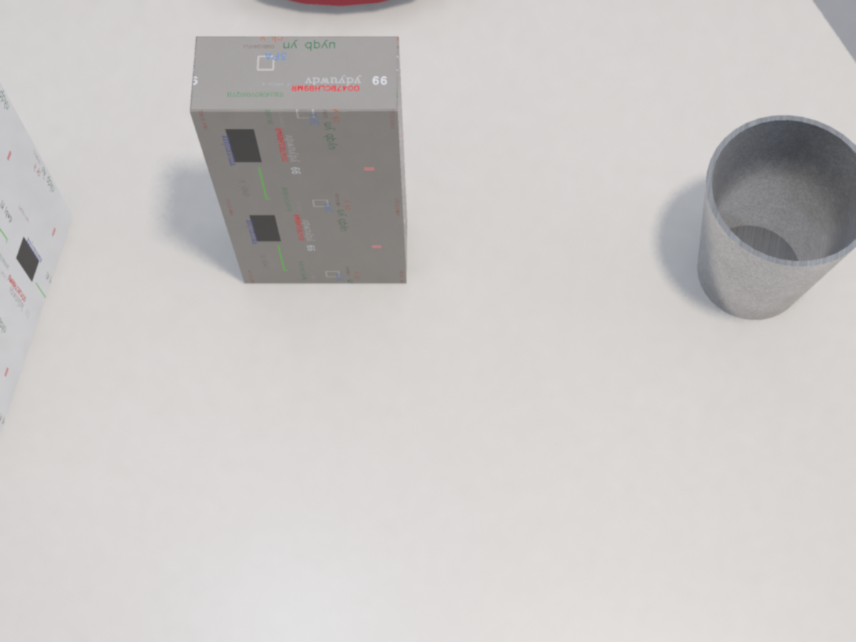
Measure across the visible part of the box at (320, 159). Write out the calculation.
Real span ≈ 9.5 cm
Edge pixels: (205, 159), (404, 159)
Span in pixels = 404 − 205 = 199 px
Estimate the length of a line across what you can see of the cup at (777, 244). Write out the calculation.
Real span ≈ 11.6 cm
Edge pixels: (770, 317), (790, 115)
Span in pixels = √((790 − 770)² + (317 − 115)²) = 203 px
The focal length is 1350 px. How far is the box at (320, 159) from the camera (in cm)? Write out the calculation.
Distance from the camera = focal length × real span ÷ span in pixels = 1350 × 9.5 ÷ 199 = 64.4 cm
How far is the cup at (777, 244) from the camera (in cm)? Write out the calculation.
Distance from the camera = focal length × real span ÷ span in pixels = 1350 × 11.6 ÷ 203 = 77.1 cm
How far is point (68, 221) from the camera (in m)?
0.791
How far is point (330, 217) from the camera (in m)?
0.701
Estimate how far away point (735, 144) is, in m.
0.709
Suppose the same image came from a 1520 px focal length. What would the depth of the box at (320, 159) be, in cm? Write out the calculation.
Distance from the camera = focal length × real span ÷ span in pixels = 1520 × 9.5 ÷ 199 = 72.6 cm
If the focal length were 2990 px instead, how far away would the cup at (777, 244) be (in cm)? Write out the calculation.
Distance from the camera = focal length × real span ÷ span in pixels = 2990 × 11.6 ÷ 203 = 170.9 cm
